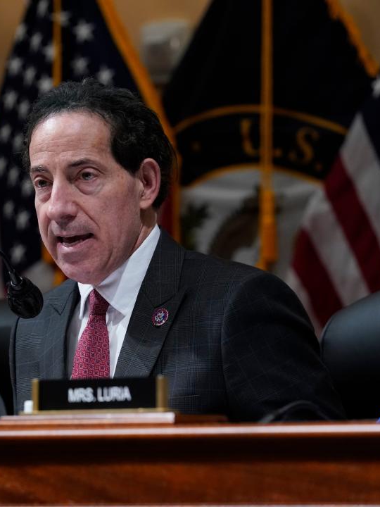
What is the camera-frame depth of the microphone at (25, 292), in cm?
467.2
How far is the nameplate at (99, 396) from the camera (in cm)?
321.3
